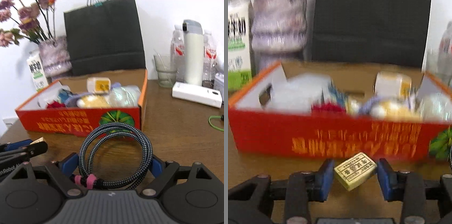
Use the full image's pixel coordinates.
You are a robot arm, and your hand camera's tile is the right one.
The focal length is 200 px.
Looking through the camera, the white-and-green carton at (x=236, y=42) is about 41 cm away.
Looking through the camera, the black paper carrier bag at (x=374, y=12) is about 39 cm away.
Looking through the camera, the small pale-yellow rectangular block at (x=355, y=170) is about 14 cm away.
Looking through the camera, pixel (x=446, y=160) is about 24 cm away.
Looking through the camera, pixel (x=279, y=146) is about 24 cm away.
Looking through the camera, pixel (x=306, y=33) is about 44 cm away.
